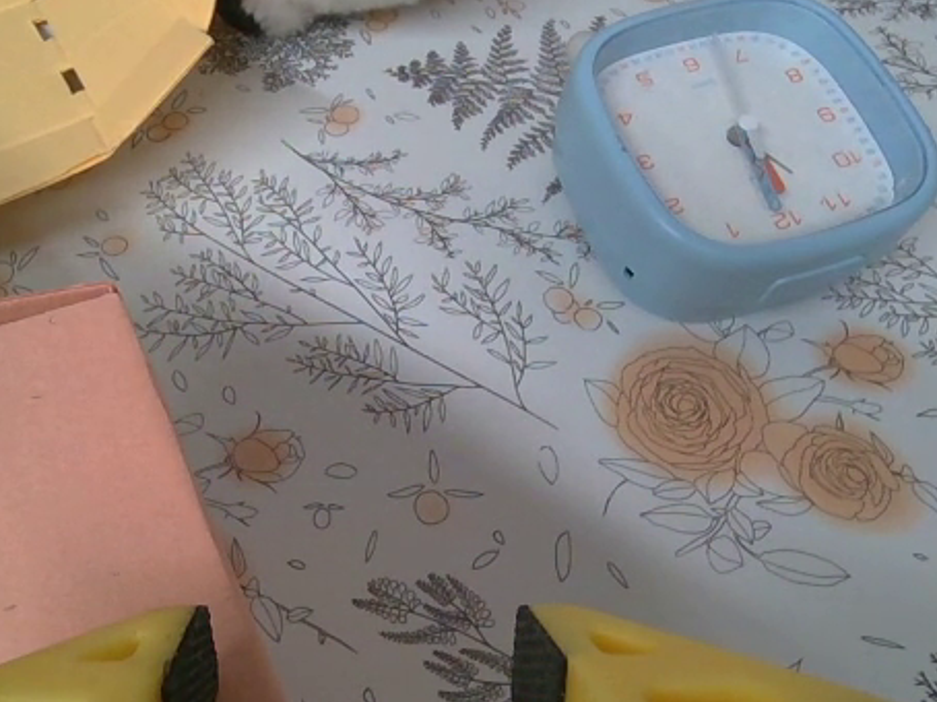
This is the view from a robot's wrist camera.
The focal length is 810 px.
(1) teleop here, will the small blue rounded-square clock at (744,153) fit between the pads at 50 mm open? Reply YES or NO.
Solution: NO
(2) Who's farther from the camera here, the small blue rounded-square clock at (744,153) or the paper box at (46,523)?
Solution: the small blue rounded-square clock
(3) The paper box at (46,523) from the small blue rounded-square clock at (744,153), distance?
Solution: 212 mm
